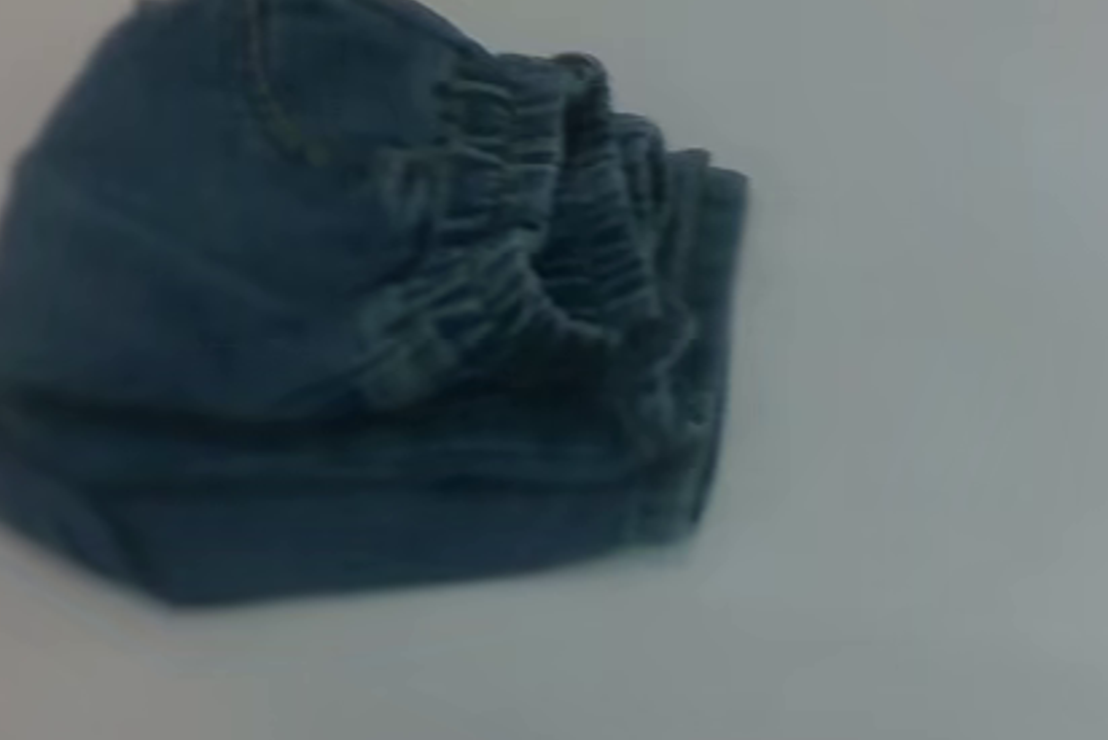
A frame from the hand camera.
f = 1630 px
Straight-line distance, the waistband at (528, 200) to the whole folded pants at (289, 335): 9.0 cm.
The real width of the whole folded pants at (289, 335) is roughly 26.5 cm.
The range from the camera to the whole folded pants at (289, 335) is 53.2 cm.
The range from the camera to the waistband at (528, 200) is 54.2 cm.
